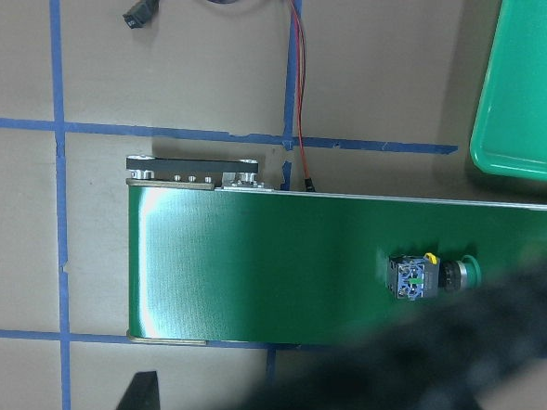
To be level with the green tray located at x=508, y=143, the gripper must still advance 0.32 meters.
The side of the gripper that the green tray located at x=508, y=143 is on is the right.
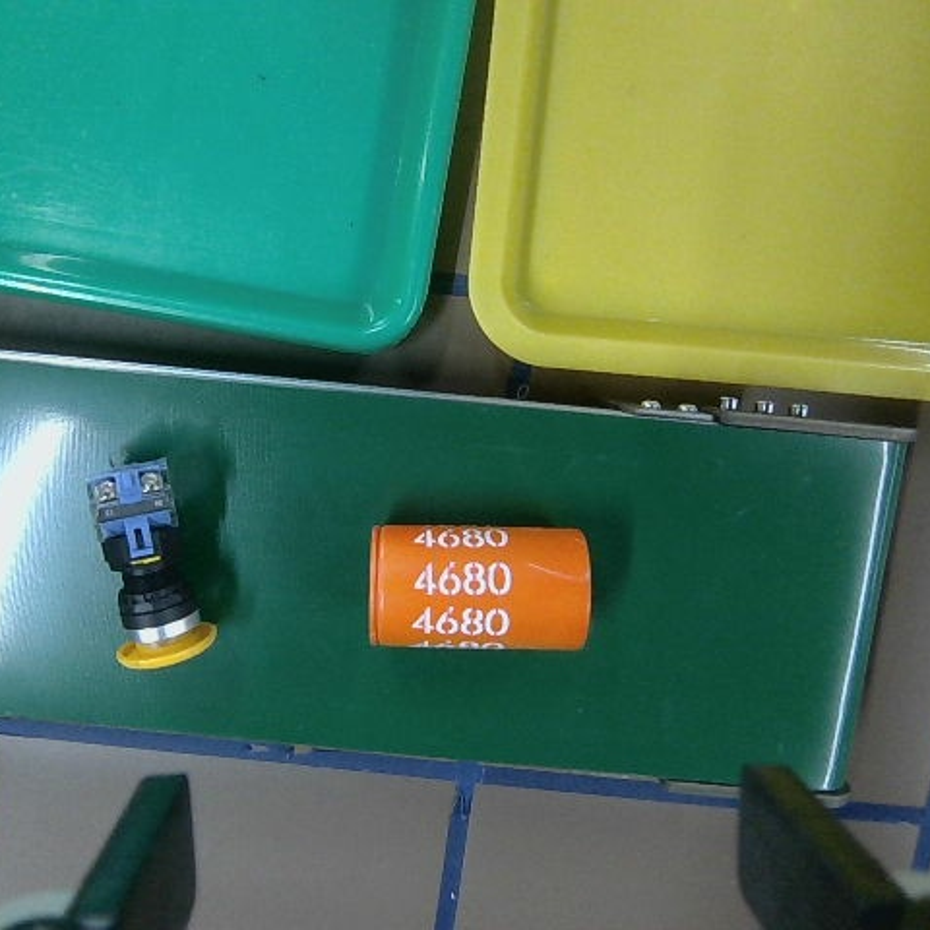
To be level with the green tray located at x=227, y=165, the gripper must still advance 0.26 meters.
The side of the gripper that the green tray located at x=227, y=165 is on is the left.
